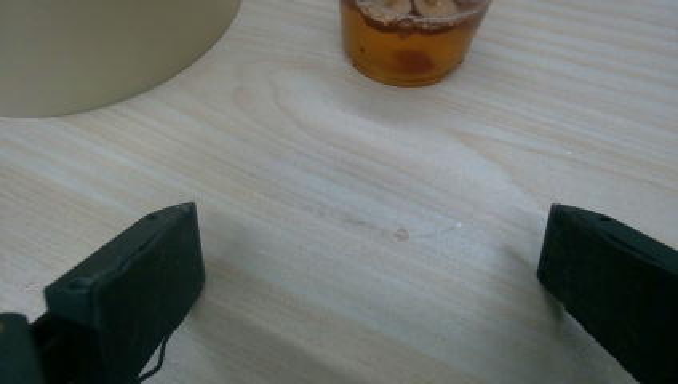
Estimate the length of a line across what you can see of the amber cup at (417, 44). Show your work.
Real span ≈ 4.4 cm
Edge pixels: (342, 44), (470, 44)
Span in pixels = 470 − 342 = 128 px
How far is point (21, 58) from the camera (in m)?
0.10
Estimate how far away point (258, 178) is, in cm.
10.9
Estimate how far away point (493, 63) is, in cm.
13.2
